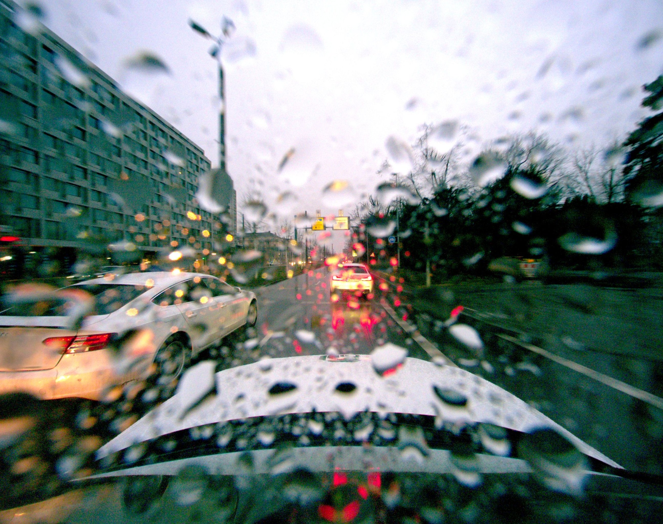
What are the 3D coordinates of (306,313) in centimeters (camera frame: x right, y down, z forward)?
(-393, 686, 3271)

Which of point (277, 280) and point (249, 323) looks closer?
point (249, 323)

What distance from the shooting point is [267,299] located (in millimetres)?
10262

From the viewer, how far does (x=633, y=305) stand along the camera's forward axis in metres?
7.57

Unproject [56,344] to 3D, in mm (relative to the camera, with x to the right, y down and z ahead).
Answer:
(-2194, 650, 1949)

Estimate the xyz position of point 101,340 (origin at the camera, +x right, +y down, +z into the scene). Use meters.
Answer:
(-2.11, 0.71, 2.23)

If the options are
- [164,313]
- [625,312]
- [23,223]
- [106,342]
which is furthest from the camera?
[23,223]

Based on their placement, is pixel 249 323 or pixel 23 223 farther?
pixel 23 223

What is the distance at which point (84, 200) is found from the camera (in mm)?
37040

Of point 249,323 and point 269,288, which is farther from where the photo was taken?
point 269,288

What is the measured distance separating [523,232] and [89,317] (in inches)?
1874

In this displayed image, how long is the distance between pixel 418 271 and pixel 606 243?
3264 centimetres

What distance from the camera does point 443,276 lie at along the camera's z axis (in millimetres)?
16452

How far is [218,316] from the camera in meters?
4.10

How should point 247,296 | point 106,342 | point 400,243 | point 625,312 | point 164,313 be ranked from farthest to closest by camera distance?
point 400,243 > point 625,312 > point 247,296 > point 164,313 > point 106,342

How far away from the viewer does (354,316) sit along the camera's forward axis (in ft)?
31.7

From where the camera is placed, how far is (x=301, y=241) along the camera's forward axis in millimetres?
32847

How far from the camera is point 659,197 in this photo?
25011 mm

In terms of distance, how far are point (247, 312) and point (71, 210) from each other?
46624 millimetres

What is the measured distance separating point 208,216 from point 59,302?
7.28 m

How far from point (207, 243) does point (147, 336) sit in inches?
276

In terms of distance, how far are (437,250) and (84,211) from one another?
162 ft

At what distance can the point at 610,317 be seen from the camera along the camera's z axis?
6.34 meters
